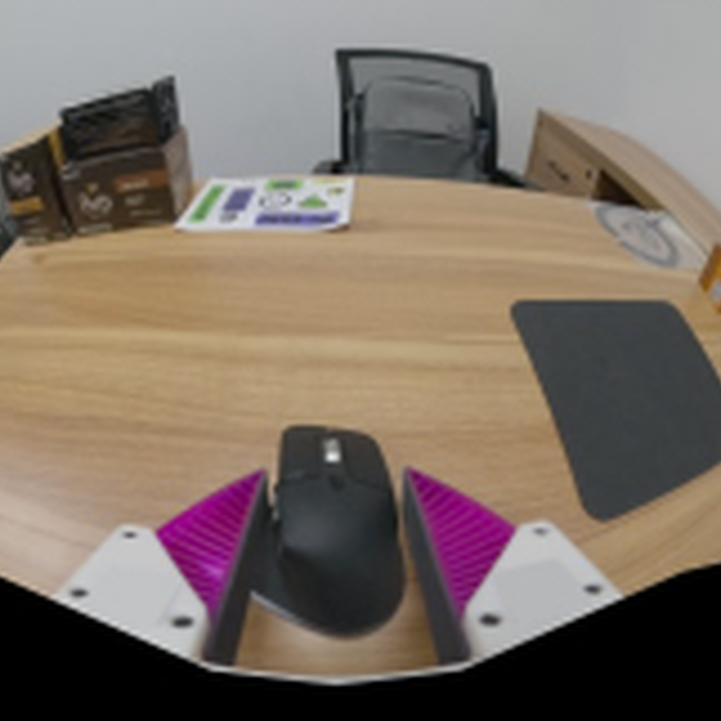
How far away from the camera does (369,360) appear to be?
285 mm

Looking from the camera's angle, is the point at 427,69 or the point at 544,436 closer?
the point at 544,436

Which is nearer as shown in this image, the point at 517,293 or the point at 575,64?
the point at 517,293

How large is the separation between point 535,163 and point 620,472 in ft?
4.075

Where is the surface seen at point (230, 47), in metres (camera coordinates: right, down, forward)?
(-0.477, -1.179, 1.063)

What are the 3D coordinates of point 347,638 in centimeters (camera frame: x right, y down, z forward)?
(-0.4, 14.4, 16.3)

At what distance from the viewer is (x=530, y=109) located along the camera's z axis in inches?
50.39

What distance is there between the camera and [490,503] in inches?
8.54

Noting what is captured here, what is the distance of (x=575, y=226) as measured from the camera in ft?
1.477

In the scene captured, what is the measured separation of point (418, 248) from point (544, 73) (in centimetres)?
147.7

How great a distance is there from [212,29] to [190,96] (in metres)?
0.311

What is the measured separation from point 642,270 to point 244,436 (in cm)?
49.5

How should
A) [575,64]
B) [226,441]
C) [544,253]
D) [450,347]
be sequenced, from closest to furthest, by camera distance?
[226,441] → [450,347] → [544,253] → [575,64]

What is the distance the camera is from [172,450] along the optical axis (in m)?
0.226

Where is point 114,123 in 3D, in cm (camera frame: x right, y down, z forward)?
(-26.1, -24.9, 29.7)

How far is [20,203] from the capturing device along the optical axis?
1.045 ft

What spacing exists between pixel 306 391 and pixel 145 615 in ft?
0.672

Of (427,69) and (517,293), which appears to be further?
(427,69)

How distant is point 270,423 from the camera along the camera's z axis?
9.69 inches

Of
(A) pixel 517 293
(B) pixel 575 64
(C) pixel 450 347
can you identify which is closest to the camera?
(C) pixel 450 347

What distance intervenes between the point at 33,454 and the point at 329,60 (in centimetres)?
153.1

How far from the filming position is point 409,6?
0.973 metres

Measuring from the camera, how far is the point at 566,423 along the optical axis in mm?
252
